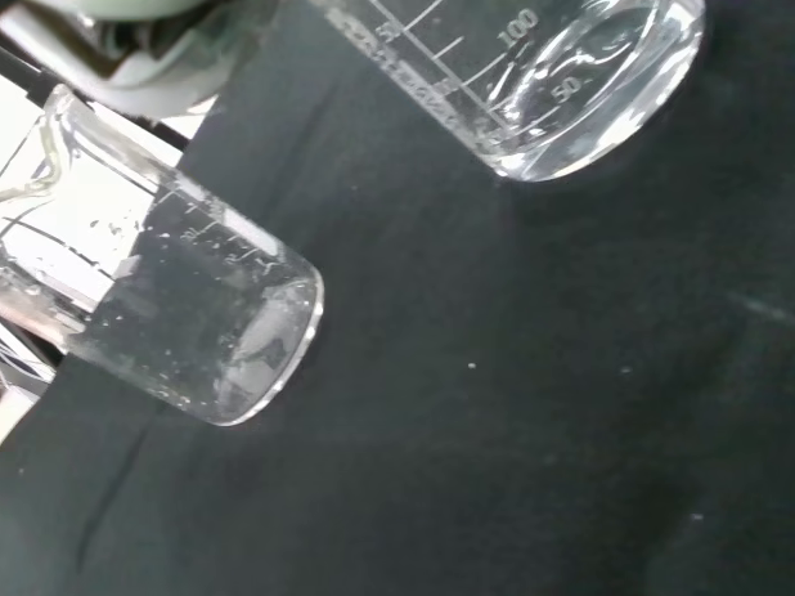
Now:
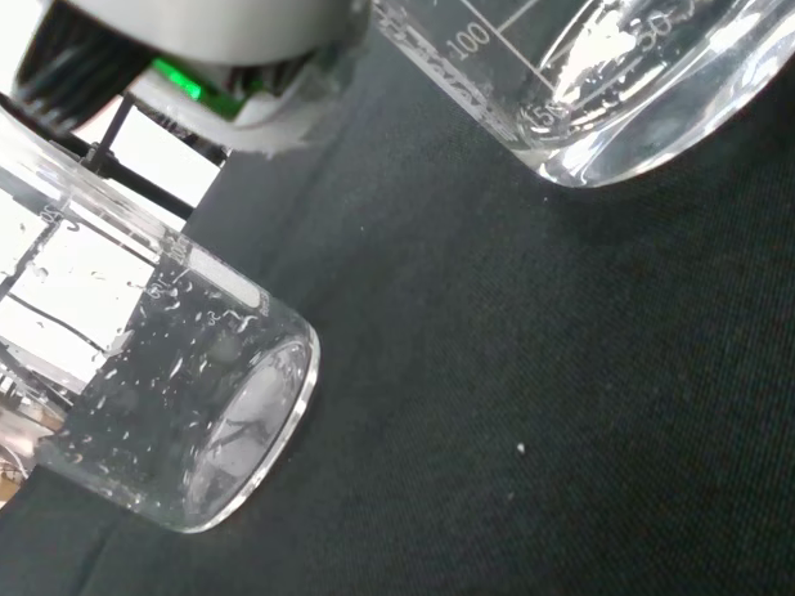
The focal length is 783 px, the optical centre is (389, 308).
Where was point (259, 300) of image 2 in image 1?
[276, 250]
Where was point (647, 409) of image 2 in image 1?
[551, 341]
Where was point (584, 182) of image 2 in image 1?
[527, 178]
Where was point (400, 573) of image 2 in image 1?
[392, 445]
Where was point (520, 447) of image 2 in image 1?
[472, 364]
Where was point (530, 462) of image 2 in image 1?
[479, 373]
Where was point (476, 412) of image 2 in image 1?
[444, 340]
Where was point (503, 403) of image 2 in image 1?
[463, 334]
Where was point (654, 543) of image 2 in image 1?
[547, 420]
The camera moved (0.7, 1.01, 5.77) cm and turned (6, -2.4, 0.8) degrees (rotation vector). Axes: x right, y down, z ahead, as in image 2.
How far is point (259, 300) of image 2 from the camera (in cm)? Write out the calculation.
In image 1: (276, 250)
Lens distortion: small
With the camera's turn undone = (276, 250) rotated by (-6, 2.4, -0.8) degrees = (309, 334)
Parallax in x = 309 - 259 = 50 px
Pixels from centre = 309 - 389 = -80 px
Depth = (focal length × move right - pixels from centre × move ahead) / parallax = (783 × 0.7 - (-80) × 5.77) / 50 = (548.1 - (-461.6)) / 50 = 1009.7 / 50 = 20.2 cm
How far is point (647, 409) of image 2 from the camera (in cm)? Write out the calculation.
In image 1: (551, 341)
Lens distortion: small
With the camera's turn undone = (551, 341) rotated by (-6, 2.4, -0.8) degrees = (588, 422)
Parallax in x = 588 - 647 = -59 px
Pixels from centre = 588 - 389 = 199 px
Depth = (focal length × move right - pixels from centre × move ahead) / parallax = (783 × 0.7 - 199 × 5.77) / (-59) = (548.1 - 1148.23) / (-59) = -600.13 / (-59) = 10.2 cm
